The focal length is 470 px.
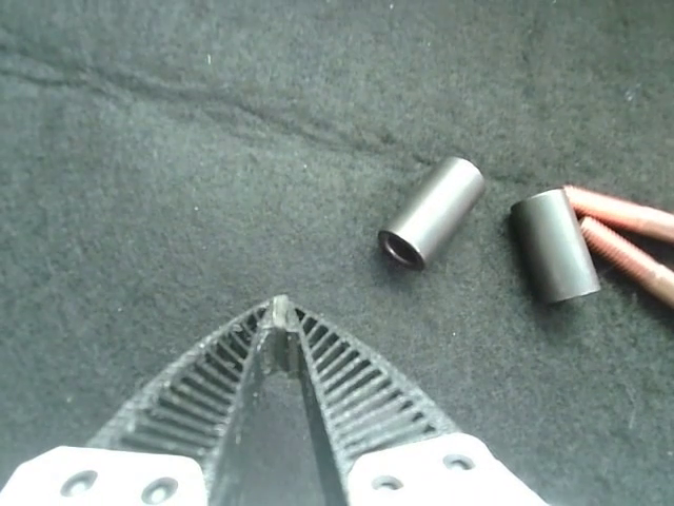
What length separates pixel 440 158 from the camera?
0.16m

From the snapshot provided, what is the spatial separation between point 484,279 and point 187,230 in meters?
0.09

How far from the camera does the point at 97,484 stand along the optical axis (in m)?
0.07

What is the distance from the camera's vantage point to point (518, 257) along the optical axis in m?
0.15

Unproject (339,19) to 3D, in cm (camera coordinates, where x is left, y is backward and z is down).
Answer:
(-0.1, -17.1, -8.4)

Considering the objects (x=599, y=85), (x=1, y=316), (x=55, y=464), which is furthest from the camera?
(x=599, y=85)

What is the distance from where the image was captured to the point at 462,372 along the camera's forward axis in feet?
0.45

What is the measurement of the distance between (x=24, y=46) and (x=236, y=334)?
0.402 feet

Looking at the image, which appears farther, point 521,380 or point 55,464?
point 521,380

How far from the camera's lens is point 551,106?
0.558ft

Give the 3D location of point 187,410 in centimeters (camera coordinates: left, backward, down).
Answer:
(2.9, -9.2, 3.0)

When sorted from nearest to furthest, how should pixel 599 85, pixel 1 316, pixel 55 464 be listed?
pixel 55 464
pixel 1 316
pixel 599 85

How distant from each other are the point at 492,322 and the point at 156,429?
0.10m

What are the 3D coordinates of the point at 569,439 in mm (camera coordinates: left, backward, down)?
(-66, -135, 52)

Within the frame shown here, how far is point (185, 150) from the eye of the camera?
5.84 inches

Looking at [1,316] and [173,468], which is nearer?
[173,468]

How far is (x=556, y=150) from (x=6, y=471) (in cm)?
18.8

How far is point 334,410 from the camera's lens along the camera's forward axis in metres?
0.09

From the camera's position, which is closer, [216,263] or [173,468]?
[173,468]

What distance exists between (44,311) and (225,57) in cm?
9.7

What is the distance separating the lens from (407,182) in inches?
6.04

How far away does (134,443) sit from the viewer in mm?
85

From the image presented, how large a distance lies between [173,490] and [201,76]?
128 millimetres
